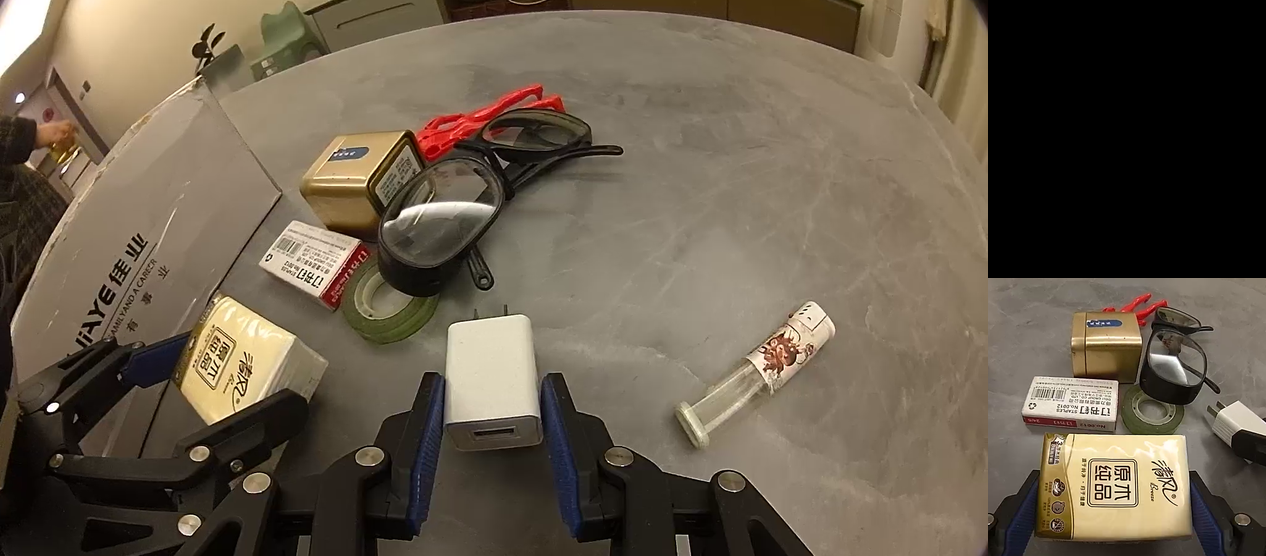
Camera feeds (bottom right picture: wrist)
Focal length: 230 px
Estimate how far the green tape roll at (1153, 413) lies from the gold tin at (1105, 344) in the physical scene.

0.061 m

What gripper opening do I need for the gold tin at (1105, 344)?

0.050 m

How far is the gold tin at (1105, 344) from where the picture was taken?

0.152 m

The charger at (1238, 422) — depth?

0.144 m

